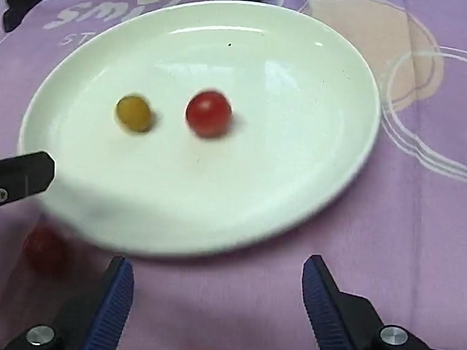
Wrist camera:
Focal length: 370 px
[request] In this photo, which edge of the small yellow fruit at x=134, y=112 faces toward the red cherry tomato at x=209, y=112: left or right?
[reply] right
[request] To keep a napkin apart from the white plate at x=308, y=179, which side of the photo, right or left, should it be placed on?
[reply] left
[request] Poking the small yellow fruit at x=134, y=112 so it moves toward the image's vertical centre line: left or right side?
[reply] left
